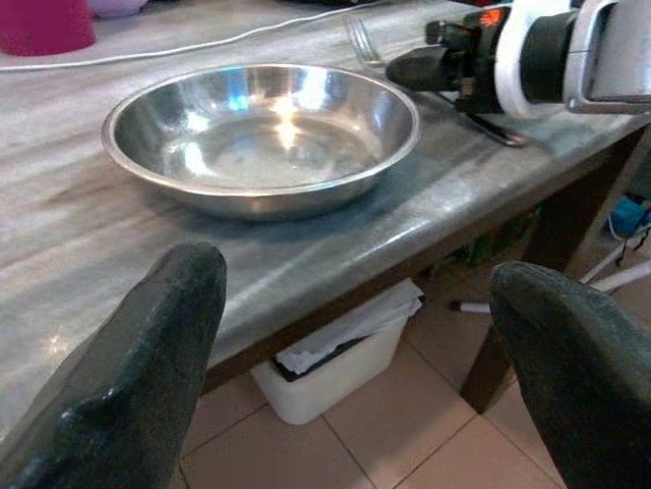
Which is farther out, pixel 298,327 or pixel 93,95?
pixel 93,95

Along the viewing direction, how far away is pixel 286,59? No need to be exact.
roughly 38 centimeters

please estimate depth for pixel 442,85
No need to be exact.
roughly 28 centimeters

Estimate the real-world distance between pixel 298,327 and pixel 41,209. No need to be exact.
roughly 14 centimeters

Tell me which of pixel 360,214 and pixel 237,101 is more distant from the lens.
pixel 237,101

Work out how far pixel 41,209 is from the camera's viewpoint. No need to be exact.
roughly 20 centimeters

